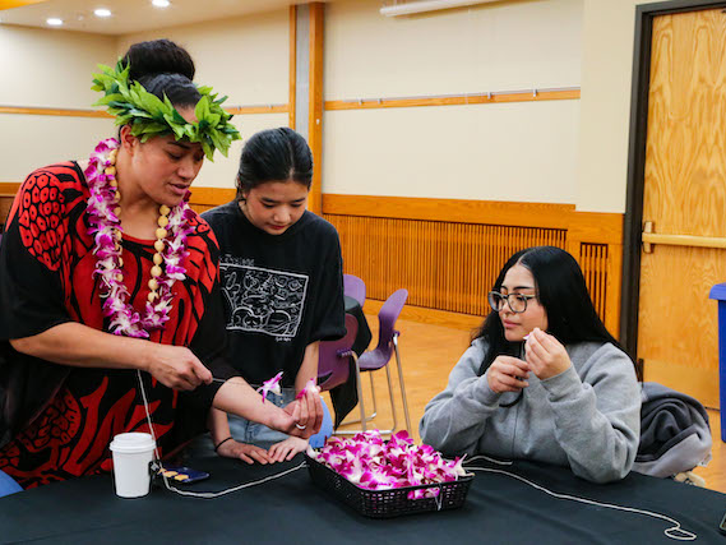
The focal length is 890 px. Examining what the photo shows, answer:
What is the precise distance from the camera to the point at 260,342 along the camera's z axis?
244 cm

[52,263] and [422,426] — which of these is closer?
[52,263]

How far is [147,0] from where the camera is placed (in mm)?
9938

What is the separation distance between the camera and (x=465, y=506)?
1825mm

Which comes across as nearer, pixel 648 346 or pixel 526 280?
pixel 526 280

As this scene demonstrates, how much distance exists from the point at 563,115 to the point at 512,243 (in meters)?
1.22

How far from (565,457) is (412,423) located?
3.00 metres

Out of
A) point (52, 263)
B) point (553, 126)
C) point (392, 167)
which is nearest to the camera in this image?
point (52, 263)

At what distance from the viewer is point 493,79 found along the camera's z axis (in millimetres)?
8050

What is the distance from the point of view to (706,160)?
547 cm

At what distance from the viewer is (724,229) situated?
17.8 feet

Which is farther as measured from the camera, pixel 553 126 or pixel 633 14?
pixel 553 126

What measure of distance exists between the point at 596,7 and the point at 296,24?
4.77m

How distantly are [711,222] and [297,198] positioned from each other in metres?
3.89

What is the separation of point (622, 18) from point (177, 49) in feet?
14.1

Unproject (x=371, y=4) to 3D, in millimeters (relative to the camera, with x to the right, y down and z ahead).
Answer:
(91, -2731, 9062)

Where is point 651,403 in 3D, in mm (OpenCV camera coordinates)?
(748, 341, 2302)

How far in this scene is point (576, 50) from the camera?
735 cm

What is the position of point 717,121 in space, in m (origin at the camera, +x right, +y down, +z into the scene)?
(2.16, -0.92, 5.42)

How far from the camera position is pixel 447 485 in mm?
1770

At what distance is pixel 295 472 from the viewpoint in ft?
6.63

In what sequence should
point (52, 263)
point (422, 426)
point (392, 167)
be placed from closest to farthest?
point (52, 263) < point (422, 426) < point (392, 167)

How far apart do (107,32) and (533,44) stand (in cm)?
724
